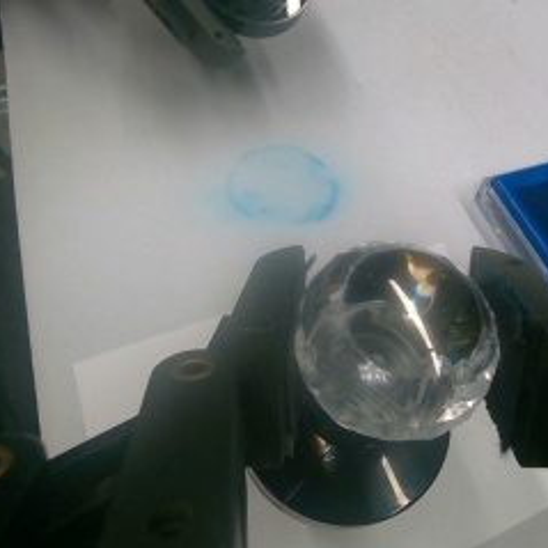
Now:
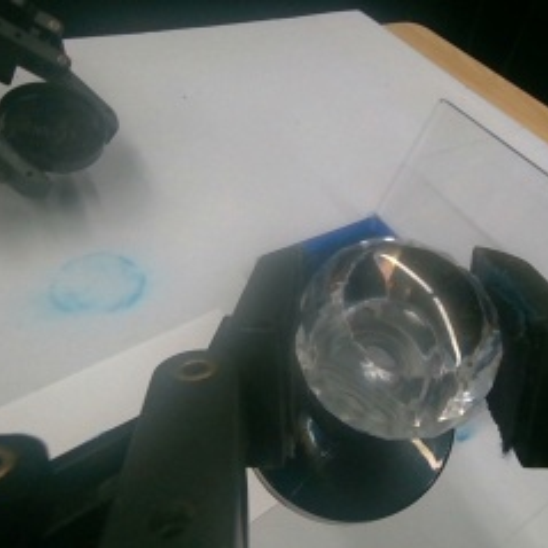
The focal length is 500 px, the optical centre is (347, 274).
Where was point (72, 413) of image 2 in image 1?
hidden
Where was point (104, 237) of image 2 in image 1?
[288, 126]
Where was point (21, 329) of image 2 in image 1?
[199, 230]
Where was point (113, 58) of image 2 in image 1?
out of view
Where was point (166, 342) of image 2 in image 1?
hidden
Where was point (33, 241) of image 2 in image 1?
[207, 122]
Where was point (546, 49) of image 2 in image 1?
out of view
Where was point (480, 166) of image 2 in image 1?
out of view
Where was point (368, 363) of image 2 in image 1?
moved
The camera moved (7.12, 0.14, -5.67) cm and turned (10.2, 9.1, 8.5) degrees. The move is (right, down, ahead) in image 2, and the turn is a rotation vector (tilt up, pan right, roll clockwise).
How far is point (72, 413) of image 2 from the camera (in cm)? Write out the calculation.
In image 1: hidden, so can't triangulate
Depth by eye ≈ 22.2 cm
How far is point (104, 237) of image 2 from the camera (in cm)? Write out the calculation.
In image 1: (288, 126)
Lens distortion: small
Without the rotation = (288, 126) rotated by (-10.2, -9.1, -8.5) degrees = (194, 231)
Disparity in x = 194 - 104 = 90 px
Pixels from centre = 194 - 347 = -153 px
Depth = (focal length · move right - pixels from centre · move ahead) / disparity = (500 · 7.12 - (-153) · (-5.67)) / 90 = (3560 - 867.51) / 90 = 2692.49 / 90 = 29.9 cm
